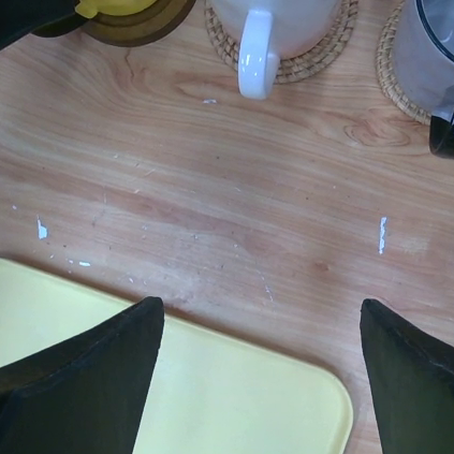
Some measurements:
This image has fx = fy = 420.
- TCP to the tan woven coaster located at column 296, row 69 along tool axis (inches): 8.0
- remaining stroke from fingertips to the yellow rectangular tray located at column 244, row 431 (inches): 0.6
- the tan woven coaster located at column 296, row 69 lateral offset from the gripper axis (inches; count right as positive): +0.8
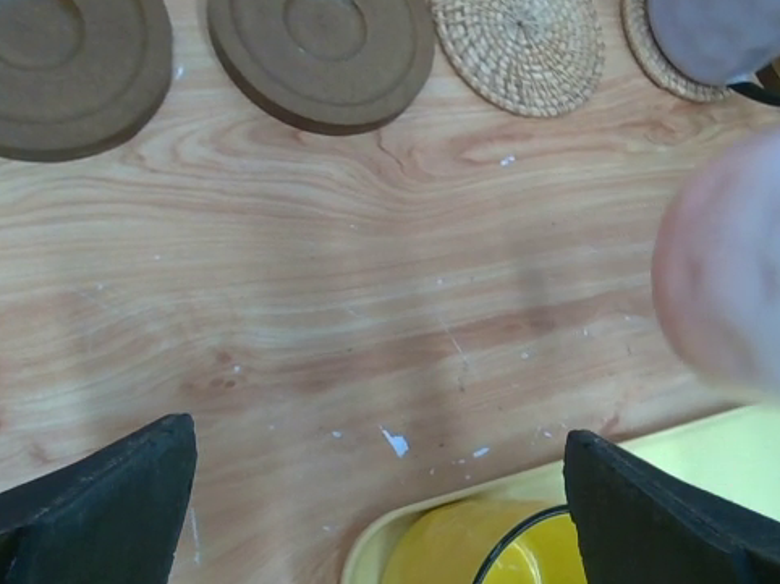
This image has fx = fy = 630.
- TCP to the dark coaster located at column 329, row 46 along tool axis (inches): 8.8
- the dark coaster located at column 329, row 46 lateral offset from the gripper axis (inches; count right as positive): -1.1
